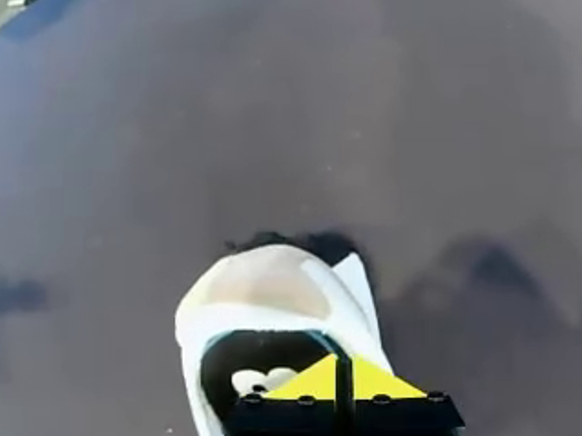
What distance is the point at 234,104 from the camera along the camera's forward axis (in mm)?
257

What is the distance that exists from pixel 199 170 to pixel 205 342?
0.152 metres

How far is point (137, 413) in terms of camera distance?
235 millimetres

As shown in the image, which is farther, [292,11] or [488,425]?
[292,11]

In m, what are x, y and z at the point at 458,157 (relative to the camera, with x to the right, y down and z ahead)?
(0.105, -0.038, 0.224)

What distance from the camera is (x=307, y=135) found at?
244mm

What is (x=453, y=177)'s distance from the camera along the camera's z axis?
223 mm

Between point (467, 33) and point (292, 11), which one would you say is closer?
point (467, 33)

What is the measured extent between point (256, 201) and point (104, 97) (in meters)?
0.164

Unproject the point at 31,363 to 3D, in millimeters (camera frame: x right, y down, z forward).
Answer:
(-226, 122, 258)

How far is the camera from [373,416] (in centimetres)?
8.2

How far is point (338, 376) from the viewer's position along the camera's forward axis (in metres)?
0.102

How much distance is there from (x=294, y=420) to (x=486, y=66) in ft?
0.828

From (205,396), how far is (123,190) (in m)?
0.176

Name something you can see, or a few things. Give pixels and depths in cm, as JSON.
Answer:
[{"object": "shoe", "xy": [267, 312], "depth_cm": 11.5}]

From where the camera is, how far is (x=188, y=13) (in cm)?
28.1

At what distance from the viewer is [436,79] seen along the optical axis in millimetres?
235
